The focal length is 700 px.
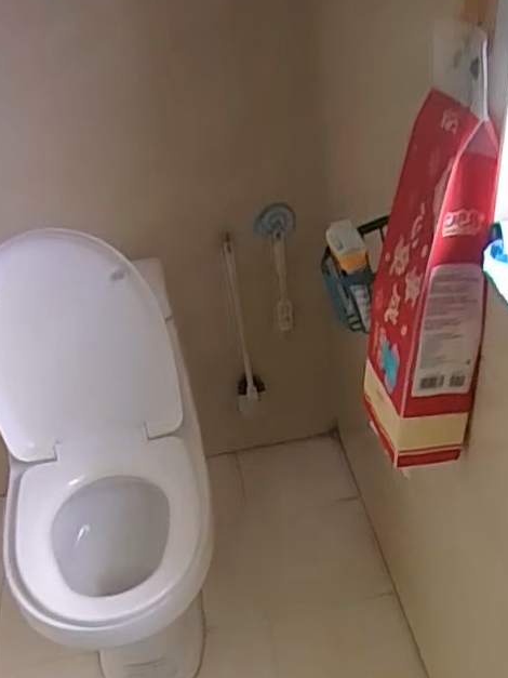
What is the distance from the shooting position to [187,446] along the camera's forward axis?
1399 millimetres

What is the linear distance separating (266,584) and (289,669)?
0.238 meters

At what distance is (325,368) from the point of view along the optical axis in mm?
1916

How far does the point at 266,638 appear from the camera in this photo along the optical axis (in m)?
1.488

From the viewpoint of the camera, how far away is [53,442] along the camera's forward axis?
1.365 m

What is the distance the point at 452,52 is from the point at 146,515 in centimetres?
96.3

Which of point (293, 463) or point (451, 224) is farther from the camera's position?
point (293, 463)

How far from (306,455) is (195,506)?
58.5cm

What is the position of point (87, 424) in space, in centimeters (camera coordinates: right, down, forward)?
(-32.9, 17.4, 137.5)

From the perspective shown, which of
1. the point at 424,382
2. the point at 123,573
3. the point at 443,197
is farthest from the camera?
the point at 123,573

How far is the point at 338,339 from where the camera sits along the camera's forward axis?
6.034 feet

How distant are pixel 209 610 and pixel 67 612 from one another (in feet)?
1.955

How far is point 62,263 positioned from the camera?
1268 millimetres

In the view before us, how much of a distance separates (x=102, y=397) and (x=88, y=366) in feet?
0.217

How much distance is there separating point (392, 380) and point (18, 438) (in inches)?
31.24

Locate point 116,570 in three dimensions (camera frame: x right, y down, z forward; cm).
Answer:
(-27.4, 45.9, 133.0)

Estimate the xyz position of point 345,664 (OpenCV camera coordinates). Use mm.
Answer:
(195, 698, 1395)

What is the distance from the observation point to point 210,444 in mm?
1975

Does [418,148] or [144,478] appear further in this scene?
[144,478]

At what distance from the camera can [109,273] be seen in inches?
51.03

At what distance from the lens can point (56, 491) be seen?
1.346 m

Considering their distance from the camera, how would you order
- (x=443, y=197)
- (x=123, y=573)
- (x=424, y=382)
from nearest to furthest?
(x=443, y=197) → (x=424, y=382) → (x=123, y=573)

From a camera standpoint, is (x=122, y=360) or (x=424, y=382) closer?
(x=424, y=382)
